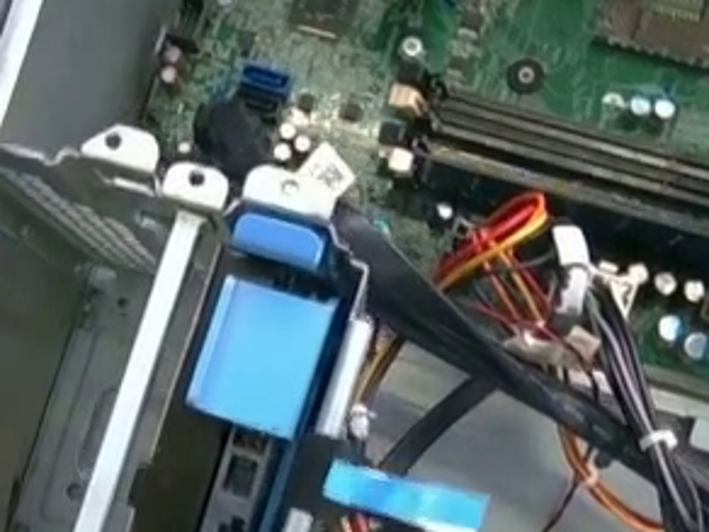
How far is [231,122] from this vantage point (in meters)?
0.282

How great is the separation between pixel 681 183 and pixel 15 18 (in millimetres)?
219

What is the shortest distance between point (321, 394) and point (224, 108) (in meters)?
0.126

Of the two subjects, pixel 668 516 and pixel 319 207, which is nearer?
pixel 319 207

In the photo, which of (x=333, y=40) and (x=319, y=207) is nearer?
(x=319, y=207)

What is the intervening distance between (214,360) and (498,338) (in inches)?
4.51

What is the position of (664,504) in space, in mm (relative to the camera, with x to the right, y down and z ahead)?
(82, 64, 261)

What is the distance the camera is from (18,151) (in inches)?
7.45

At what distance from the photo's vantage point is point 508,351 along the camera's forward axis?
27.6 centimetres

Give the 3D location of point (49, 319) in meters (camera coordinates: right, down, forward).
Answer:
(-0.100, 0.017, 0.309)

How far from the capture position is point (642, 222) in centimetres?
30.3

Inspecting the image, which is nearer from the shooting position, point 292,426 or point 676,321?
point 292,426

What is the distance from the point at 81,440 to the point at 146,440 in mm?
157

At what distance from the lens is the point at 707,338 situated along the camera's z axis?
12.74 inches

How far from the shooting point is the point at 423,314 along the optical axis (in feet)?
0.850

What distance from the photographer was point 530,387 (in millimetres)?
267

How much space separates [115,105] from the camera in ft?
0.993

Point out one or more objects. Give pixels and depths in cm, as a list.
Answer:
- blue-ended flat lead (411,501): 16.3 cm
- motherboard (622,27): 34.3 cm
